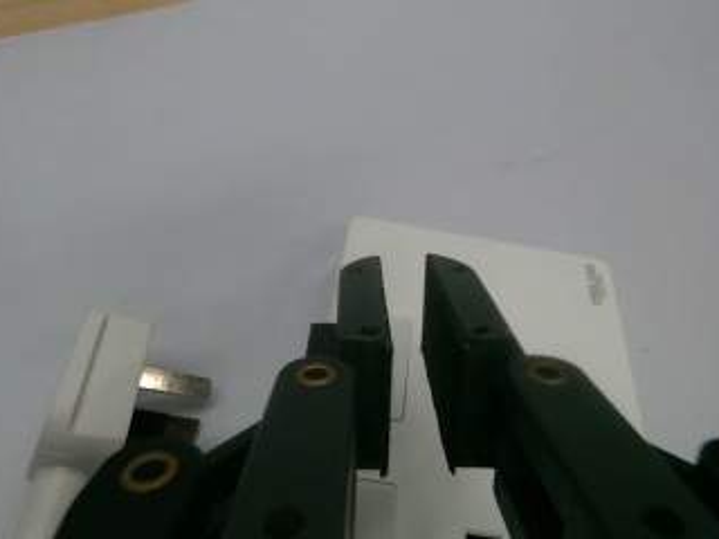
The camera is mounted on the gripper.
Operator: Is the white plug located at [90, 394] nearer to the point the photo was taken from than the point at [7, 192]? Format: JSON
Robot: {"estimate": true}
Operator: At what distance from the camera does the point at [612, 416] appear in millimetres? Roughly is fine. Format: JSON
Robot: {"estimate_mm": 60}
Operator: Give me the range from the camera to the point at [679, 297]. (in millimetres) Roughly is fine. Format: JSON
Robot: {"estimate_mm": 183}
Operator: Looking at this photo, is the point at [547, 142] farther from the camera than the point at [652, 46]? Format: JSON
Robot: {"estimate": false}
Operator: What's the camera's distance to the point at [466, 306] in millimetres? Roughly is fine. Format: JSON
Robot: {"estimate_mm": 84}
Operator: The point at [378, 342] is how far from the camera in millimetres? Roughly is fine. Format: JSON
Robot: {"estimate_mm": 76}
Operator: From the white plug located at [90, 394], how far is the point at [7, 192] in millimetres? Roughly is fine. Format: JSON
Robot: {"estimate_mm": 115}
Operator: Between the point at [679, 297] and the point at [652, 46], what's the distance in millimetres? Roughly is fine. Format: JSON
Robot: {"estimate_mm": 185}
